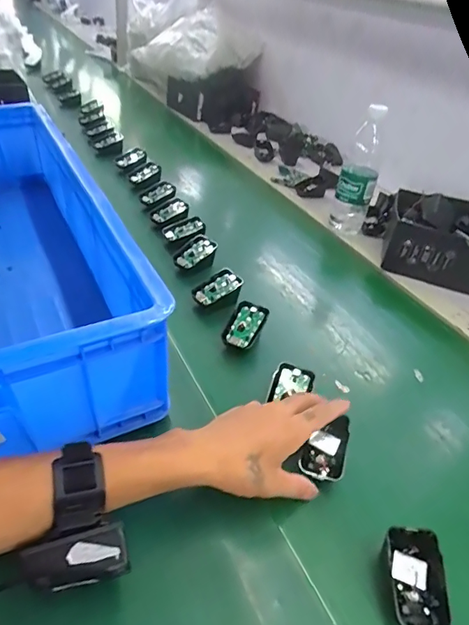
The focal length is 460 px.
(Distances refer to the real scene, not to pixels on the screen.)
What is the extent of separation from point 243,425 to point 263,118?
1327 mm

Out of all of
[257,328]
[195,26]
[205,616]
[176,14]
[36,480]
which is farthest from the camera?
[176,14]

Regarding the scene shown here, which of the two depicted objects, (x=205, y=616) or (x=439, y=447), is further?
(x=439, y=447)

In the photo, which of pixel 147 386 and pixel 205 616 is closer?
pixel 205 616

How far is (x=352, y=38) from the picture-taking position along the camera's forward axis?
47.44 inches

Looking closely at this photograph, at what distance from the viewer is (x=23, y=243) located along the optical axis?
2.178ft

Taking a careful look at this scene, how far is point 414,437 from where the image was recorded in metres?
0.67

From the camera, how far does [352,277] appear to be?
3.052 feet

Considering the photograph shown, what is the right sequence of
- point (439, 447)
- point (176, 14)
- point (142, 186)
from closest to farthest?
point (439, 447) → point (142, 186) → point (176, 14)

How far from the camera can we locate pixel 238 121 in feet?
4.97

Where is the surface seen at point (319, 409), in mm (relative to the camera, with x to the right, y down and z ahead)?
(79, 90, 423)

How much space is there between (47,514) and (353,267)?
75.3 centimetres

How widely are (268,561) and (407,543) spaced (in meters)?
0.12

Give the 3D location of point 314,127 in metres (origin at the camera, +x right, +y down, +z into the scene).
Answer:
(0.251, -0.582, 1.434)

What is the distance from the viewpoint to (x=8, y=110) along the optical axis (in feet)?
2.60

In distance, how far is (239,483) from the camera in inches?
14.75

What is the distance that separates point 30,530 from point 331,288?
30.34 inches

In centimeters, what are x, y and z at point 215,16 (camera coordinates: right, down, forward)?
(-6.5, -100.9, 155.5)

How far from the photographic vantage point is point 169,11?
1.79 m

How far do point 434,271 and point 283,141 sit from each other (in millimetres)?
756

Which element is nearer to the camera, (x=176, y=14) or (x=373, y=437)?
(x=373, y=437)

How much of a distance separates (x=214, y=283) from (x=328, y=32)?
945 mm

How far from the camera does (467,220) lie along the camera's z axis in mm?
799
